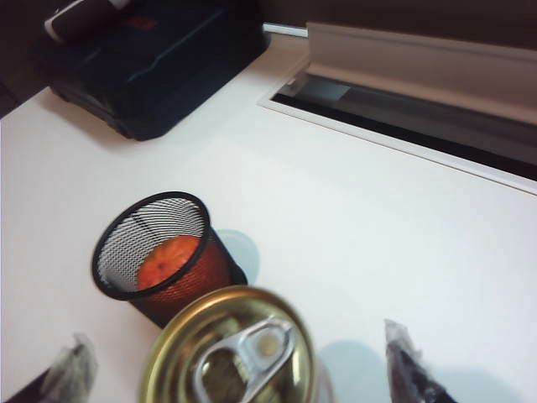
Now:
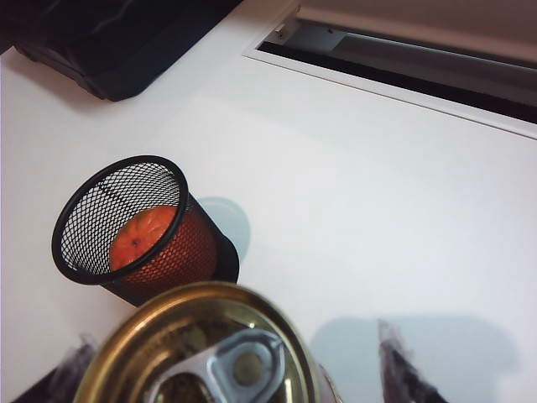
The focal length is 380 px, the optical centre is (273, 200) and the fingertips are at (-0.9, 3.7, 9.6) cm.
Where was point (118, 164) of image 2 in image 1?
[151, 198]
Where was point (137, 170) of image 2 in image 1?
[166, 203]
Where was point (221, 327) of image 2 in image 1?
[250, 318]
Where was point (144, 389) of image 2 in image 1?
[193, 361]
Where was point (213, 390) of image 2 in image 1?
[244, 359]
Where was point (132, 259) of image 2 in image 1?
[158, 280]
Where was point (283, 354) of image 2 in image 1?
[293, 335]
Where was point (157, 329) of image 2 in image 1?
[204, 315]
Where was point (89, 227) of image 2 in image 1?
[121, 251]
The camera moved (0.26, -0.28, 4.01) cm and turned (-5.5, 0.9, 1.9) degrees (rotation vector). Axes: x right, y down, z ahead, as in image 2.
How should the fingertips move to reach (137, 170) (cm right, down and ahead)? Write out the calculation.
In image 1: (166, 203)
Lens distortion: small
Corrected for the turn = (166, 203) rotated by (5.5, -0.9, -1.9) degrees = (159, 170)
Disparity in x = 159 − 137 = 22 px
Pixels from centre = 159 − 273 = -114 px
Depth = (focal length × move right − pixels from centre × move ahead) / disparity = (380 × 0.26 − (-114) × 4.01) / 22 = (98.8 − (-457.14)) / 22 = 555.94 / 22 = 25.3 cm
Right of the camera = (x − centre x) × depth / focal length = (137 − 273) × 25.3 / 380 = -9.1 cm
Down from the camera = (y − centre y) × depth / focal length = (170 − 200) × 25.3 / 380 = -2.0 cm
Offset = (right, down, depth) − fingertips = (-9.1, -2.0, 25.3) − (-0.9, 3.7, 9.6) = (-8.2, -5.7, 15.7) cm
Would the fingertips close on that exact spot? no
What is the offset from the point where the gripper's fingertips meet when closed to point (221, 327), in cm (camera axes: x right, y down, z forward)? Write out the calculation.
In image 1: (250, 318)
Lens distortion: small
Corrected for the turn = (250, 318) rotated by (5.5, -0.9, -1.9) degrees = (248, 280)
Disparity in y = 280 − 327 = -47 px
Pixels from centre = 280 − 200 = 80 px
Depth = (focal length × move down − pixels from centre × move ahead) / disparity = (380 × (-0.28) − 80 × 4.01) / (-47) = (-106.4 − 320.8) / (-47) = -427.2 / (-47) = 9.1 cm
Right of the camera = (x − centre x) × depth / focal length = (221 − 273) × 9.1 / 380 = -1.2 cm
Down from the camera = (y − centre y) × depth / focal length = (327 − 200) × 9.1 / 380 = 3.0 cm
Offset = (right, down, depth) − fingertips = (-1.2, 3.0, 9.1) − (-0.9, 3.7, 9.6) = (-0.3, -0.7, -0.5) cm
Would the fingertips close on that exact spot? yes
